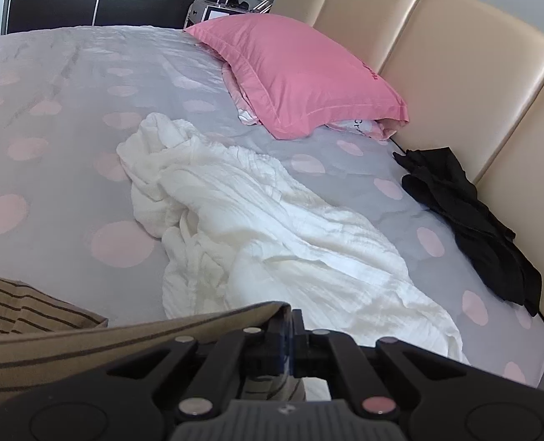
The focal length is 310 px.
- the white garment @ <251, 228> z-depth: 31cm
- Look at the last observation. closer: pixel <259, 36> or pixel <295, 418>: pixel <295, 418>
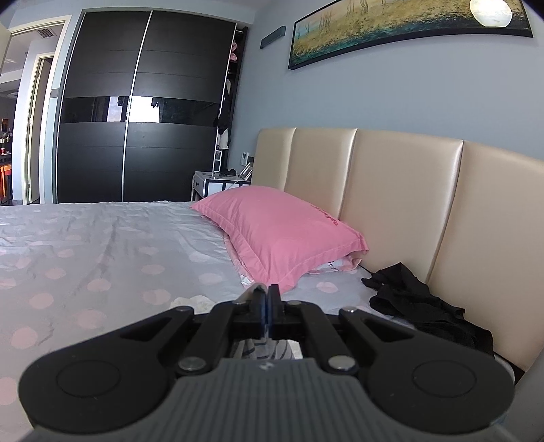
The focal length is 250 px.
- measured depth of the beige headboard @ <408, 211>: 75cm
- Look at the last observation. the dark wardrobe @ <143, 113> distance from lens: 197cm
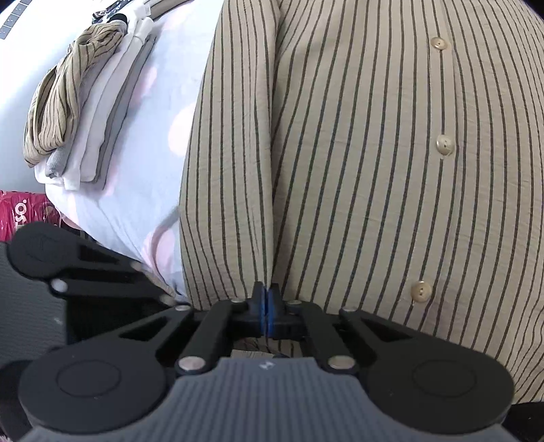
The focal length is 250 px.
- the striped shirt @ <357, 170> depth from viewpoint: 15cm
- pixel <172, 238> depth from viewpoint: 25cm
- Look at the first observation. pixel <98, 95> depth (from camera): 55cm
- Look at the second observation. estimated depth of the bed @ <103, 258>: 70cm
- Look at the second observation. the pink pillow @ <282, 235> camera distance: 84cm
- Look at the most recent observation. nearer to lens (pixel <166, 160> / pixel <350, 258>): pixel <350, 258>
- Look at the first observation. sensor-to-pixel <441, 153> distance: 67cm
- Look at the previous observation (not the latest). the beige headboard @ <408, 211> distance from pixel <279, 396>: 84cm
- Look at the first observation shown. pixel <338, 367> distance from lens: 7cm
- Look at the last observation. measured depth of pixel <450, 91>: 12cm
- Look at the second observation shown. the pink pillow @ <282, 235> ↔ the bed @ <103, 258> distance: 61cm
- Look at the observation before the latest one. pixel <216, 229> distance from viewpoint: 114cm
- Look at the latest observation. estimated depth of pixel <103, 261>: 12cm
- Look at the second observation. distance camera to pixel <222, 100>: 229cm
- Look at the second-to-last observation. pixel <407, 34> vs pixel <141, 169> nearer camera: pixel <407, 34>
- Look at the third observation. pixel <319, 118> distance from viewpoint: 16cm
